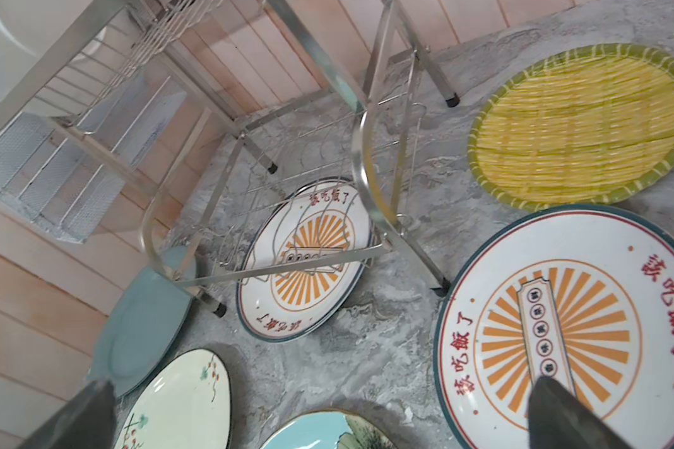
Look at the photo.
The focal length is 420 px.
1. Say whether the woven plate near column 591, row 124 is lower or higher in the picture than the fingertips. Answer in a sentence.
In the picture, the woven plate near column 591, row 124 appears higher than the fingertips.
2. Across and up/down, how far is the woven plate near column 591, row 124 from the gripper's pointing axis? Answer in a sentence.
Move the gripper 9.4 in to the right and 2.1 in down.
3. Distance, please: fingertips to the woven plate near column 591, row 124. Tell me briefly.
Around 15.1 in to the woven plate near column 591, row 124.
